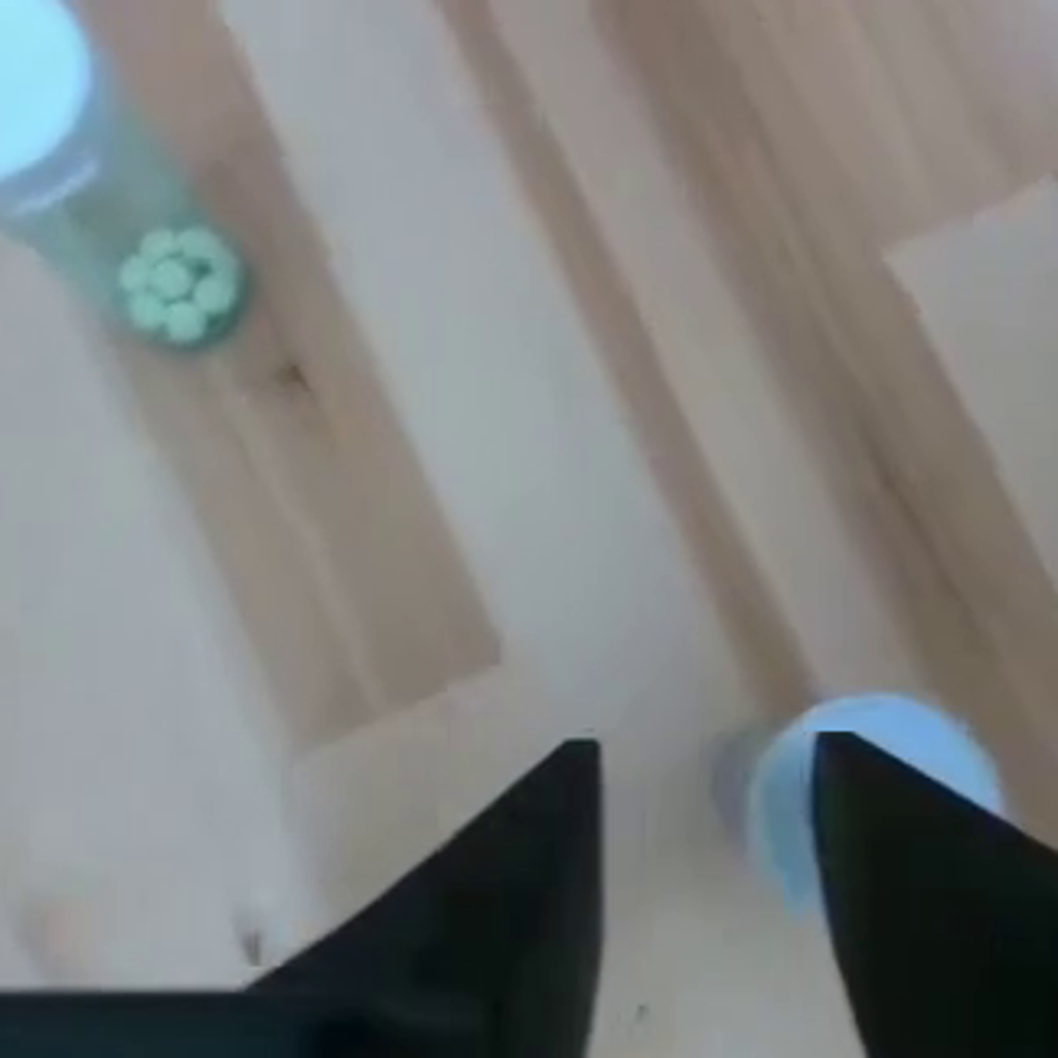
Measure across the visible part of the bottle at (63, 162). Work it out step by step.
Actual span ≈ 2.2 cm
Edge pixels: (13, 237), (116, 86)
Span in pixels = √((116 - 13)² + (237 - 86)²) = 183 px
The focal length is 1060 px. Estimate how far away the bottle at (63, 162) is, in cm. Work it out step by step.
Depth = focal length × actual span / span in pixels = 1060 × 2.2 / 183 = 12.7 cm
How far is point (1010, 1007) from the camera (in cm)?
6.3
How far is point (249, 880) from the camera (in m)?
0.170
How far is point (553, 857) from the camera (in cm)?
7.7
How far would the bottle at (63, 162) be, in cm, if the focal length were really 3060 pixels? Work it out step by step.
Depth = focal length × actual span / span in pixels = 3060 × 2.2 / 183 = 36.8 cm
